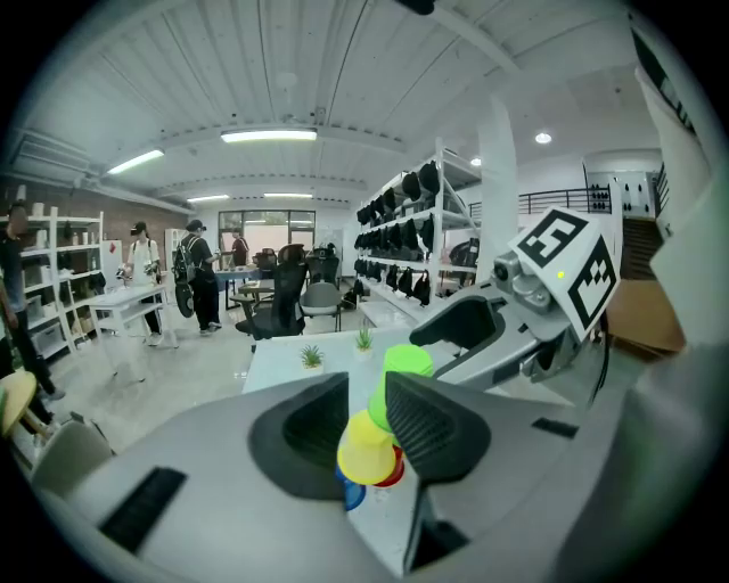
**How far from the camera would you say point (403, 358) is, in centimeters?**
about 15.4 centimeters

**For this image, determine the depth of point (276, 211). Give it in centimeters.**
about 447.8 centimeters

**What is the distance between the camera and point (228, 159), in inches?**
about 87.9 inches

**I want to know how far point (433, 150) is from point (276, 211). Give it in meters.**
about 4.413 meters

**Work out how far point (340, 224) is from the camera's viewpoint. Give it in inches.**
about 198.8 inches

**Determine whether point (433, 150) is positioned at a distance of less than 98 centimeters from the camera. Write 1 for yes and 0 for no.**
0

